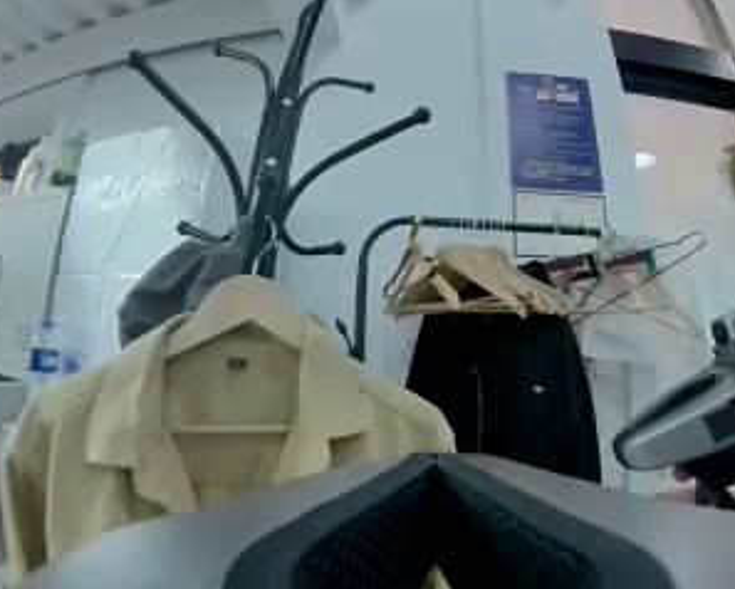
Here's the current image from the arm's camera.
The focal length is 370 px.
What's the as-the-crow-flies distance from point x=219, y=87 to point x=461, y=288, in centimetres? 129.3
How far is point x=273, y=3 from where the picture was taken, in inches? 44.5
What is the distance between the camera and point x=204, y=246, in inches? 16.1
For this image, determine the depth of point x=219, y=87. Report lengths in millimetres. 1380
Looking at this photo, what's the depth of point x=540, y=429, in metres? 0.658
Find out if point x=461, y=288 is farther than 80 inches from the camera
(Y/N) N.
